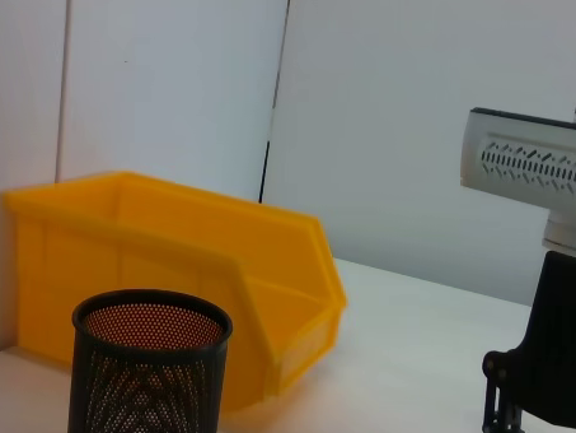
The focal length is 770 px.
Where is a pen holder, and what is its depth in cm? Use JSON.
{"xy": [154, 362], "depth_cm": 37.0}
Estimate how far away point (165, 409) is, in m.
0.38
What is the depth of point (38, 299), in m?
0.55
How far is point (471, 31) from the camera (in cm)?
85.4
